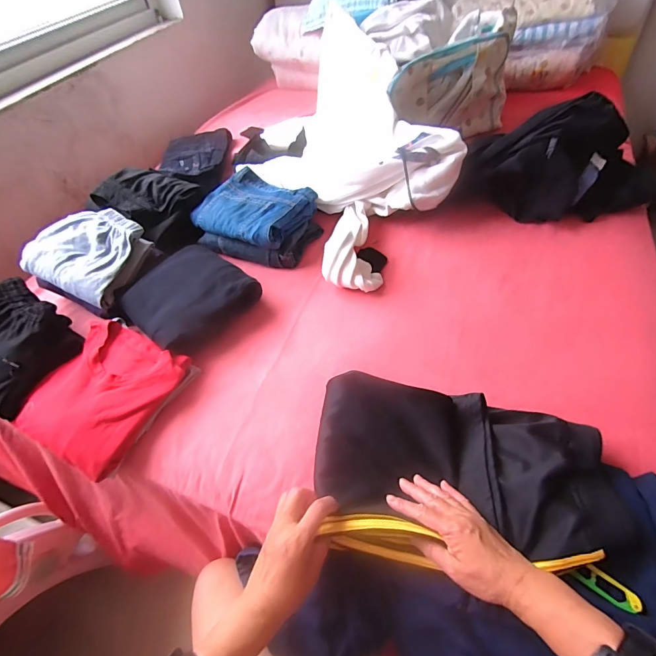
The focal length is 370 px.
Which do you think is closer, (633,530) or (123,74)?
(633,530)

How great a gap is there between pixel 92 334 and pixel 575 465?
789 mm

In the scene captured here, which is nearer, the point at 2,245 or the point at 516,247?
the point at 516,247

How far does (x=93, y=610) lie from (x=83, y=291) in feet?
2.740

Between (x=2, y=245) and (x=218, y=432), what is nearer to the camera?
(x=218, y=432)

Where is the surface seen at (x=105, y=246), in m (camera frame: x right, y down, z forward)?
(-0.449, -0.164, 0.749)

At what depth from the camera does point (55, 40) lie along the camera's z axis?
3.515ft

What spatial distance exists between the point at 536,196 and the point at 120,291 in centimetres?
90.1

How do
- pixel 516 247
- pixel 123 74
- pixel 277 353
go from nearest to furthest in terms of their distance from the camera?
1. pixel 277 353
2. pixel 516 247
3. pixel 123 74

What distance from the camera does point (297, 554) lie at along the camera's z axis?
1.300 feet

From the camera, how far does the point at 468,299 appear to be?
713 mm

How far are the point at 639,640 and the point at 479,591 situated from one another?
0.126 meters

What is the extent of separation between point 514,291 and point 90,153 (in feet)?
4.069

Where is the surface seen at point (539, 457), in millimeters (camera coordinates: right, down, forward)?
(271, 165, 475)

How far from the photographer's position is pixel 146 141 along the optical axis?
1292 millimetres

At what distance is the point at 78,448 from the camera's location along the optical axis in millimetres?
555

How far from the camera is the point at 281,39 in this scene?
131.7 cm

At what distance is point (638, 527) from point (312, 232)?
2.431ft

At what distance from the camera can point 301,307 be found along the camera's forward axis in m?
0.745

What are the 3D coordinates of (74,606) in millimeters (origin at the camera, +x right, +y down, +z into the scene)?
(-633, 696, 928)

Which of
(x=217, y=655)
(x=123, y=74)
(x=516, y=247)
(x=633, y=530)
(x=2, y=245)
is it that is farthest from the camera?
(x=123, y=74)

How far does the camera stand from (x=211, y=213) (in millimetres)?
827

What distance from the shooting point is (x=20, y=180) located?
0.974 m
